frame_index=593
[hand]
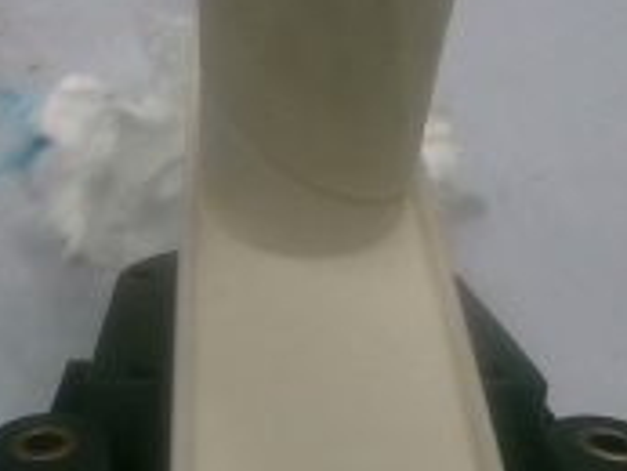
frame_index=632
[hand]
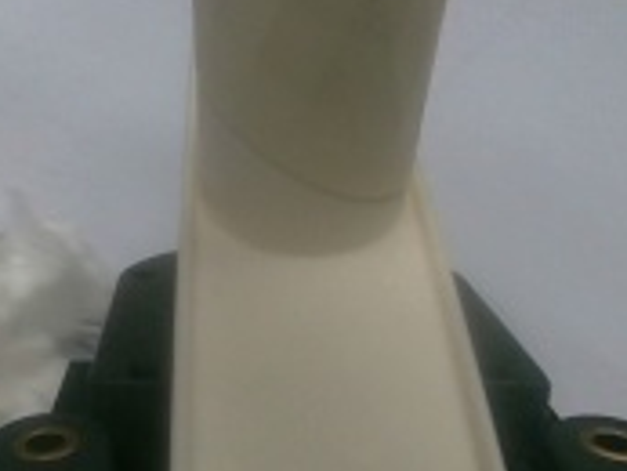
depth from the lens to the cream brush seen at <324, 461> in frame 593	0.074 m.
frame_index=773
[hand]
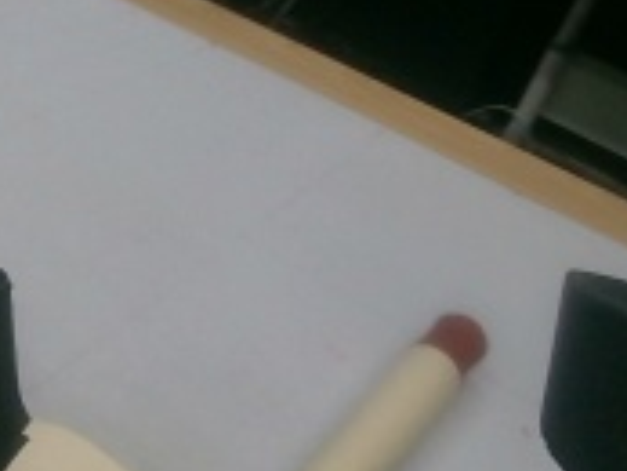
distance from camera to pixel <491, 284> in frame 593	0.206 m.
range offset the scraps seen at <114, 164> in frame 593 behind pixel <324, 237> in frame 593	0.118 m.
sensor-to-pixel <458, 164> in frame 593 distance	0.234 m.
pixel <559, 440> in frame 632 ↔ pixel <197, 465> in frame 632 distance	0.034 m.
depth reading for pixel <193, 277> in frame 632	0.089 m.
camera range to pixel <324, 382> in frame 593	0.081 m.
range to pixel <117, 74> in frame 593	0.249 m.
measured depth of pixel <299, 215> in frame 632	0.093 m.
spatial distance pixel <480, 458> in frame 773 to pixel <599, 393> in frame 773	0.183 m.
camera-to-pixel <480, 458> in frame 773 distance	0.267 m.
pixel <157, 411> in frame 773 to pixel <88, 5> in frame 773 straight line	0.318 m.
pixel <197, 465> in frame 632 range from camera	0.072 m.
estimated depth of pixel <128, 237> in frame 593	0.202 m.
